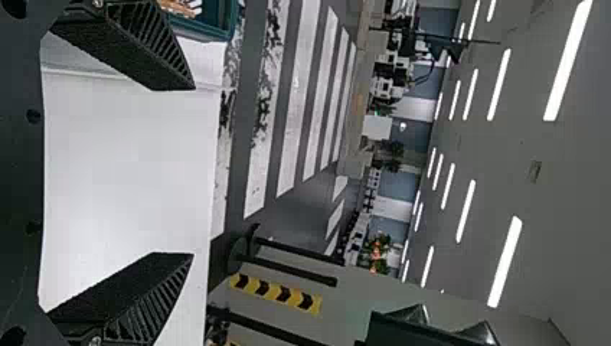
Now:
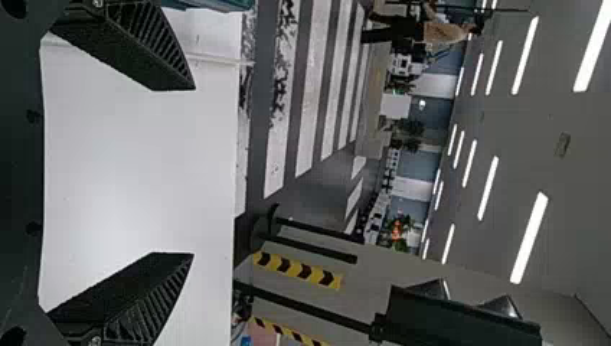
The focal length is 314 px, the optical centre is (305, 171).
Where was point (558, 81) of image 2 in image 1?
[530, 109]
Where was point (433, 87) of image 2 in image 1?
[413, 110]
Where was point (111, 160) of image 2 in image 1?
[74, 192]
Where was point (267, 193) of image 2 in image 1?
[247, 213]
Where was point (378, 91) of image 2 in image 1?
[360, 113]
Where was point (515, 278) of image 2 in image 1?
[492, 303]
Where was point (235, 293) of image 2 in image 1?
[209, 319]
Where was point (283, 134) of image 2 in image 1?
[265, 154]
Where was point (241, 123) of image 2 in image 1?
[222, 142]
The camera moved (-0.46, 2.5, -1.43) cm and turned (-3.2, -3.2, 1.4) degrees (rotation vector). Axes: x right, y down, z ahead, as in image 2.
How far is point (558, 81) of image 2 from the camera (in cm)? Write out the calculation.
In image 1: (530, 109)
Lens distortion: small
Without the rotation = (530, 109) rotated by (3.2, 3.2, -1.4) degrees = (559, 81)
Shift in x = 559 - 558 = 1 px, too small to triangulate
Depth by eye ≈ 383.8 cm
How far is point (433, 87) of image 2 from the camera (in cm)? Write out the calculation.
In image 1: (413, 110)
Lens distortion: small
Without the rotation = (413, 110) rotated by (3.2, 3.2, -1.4) degrees = (433, 87)
Shift in x = 433 - 433 = 0 px, too small to triangulate
Depth by eye ≈ 1391.0 cm
